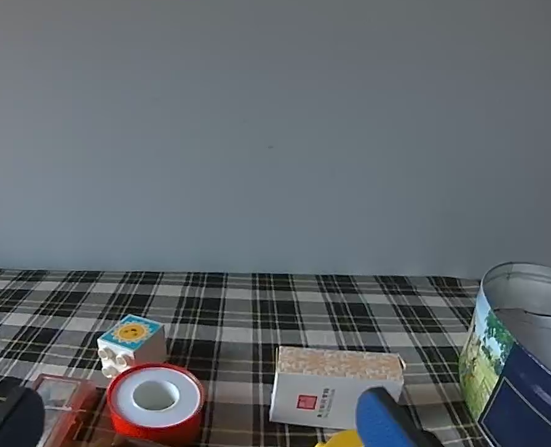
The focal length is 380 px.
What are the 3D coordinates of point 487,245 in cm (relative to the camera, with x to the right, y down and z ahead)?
(27.5, 1.6, 43.0)

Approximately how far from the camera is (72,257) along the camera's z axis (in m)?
0.384

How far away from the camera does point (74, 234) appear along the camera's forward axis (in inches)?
14.90

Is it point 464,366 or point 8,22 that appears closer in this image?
point 464,366

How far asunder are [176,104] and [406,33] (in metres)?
0.256

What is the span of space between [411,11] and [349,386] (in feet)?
1.214

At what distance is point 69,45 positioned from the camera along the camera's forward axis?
32.4cm

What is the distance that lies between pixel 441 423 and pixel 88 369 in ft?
0.822

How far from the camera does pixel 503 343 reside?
0.196 metres

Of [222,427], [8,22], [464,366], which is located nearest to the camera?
[222,427]

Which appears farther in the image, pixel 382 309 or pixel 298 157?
pixel 298 157

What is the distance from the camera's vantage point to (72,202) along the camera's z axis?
0.369 m

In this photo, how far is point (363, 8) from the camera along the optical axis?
34.1cm

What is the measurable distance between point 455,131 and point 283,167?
0.670 ft

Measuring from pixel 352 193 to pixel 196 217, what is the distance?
0.167 m

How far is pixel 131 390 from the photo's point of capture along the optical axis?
7.32 inches

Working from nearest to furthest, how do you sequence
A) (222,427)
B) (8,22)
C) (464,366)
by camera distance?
(222,427) < (464,366) < (8,22)

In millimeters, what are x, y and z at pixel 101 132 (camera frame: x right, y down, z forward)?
(-175, -100, 354)

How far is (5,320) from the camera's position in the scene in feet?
0.895

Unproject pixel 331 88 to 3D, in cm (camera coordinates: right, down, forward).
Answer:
(6.0, -13.8, 36.4)

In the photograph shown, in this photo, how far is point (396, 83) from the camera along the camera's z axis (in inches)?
14.43

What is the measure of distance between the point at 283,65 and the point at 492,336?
0.975 feet

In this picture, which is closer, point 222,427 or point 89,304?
point 222,427
